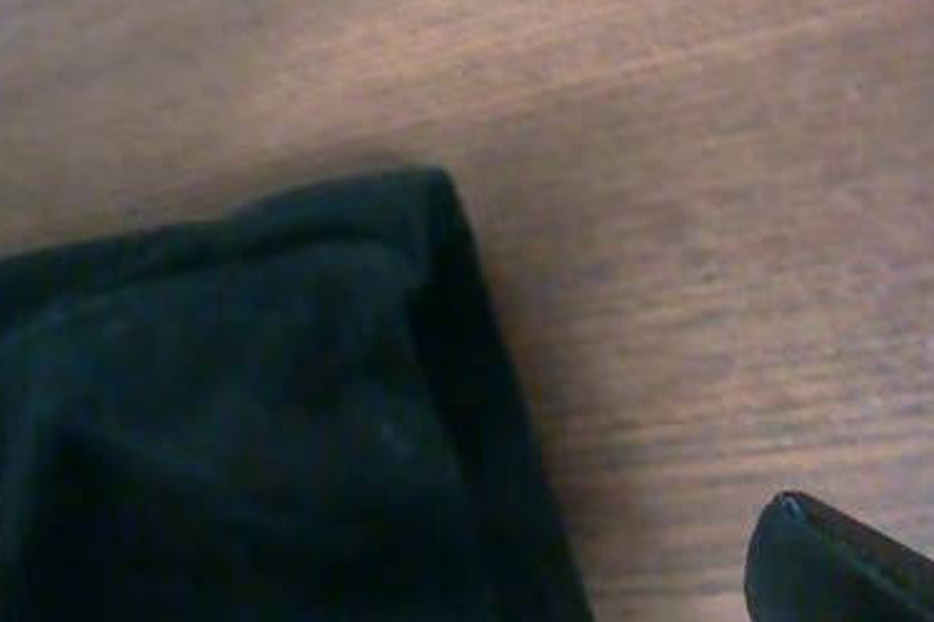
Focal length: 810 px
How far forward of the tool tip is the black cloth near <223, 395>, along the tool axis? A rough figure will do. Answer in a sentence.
Measured along the approach axis, the fingertips are short of the black cloth near <223, 395> by 6 centimetres.
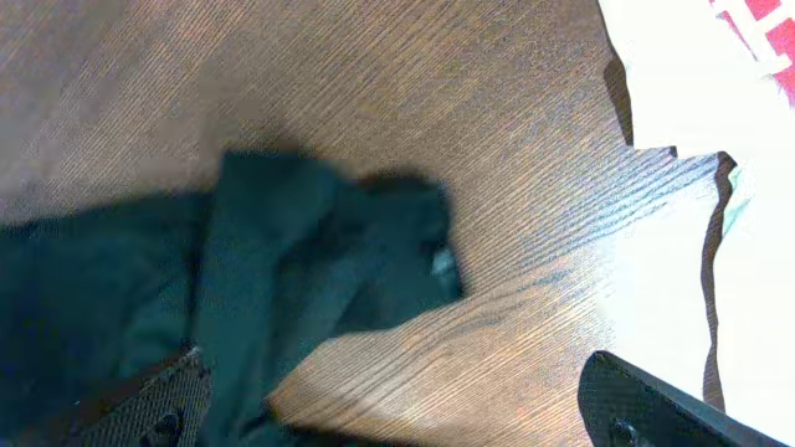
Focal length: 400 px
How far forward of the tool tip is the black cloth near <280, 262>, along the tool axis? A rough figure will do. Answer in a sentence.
Measured along the approach axis, the fingertips are short of the black cloth near <280, 262> by 19 centimetres.
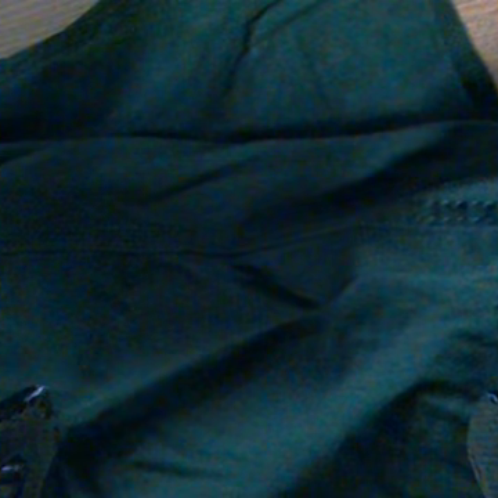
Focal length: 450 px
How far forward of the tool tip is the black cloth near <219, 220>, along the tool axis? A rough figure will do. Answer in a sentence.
Measured along the approach axis, the fingertips are short of the black cloth near <219, 220> by 10 centimetres.
